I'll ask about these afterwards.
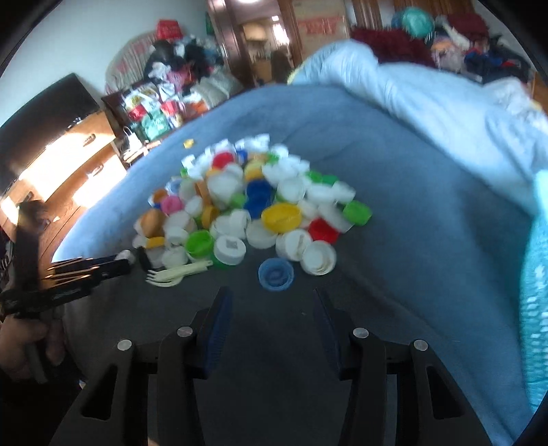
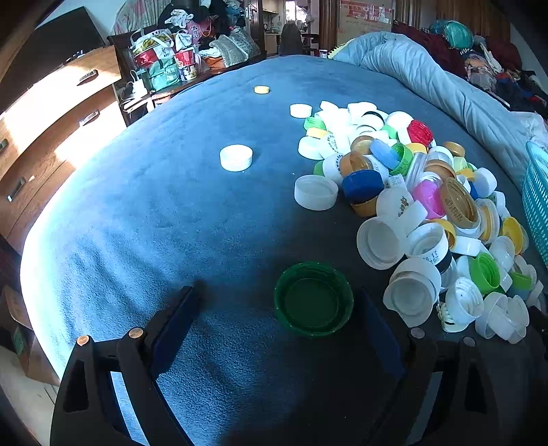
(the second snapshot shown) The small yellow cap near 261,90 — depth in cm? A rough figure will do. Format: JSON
{"estimate_cm": 35}

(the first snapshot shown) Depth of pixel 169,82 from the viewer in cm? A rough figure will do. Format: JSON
{"estimate_cm": 117}

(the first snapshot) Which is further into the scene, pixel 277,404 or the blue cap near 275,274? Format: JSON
{"estimate": "blue cap near 275,274"}

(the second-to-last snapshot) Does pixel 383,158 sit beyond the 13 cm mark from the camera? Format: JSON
{"estimate": true}

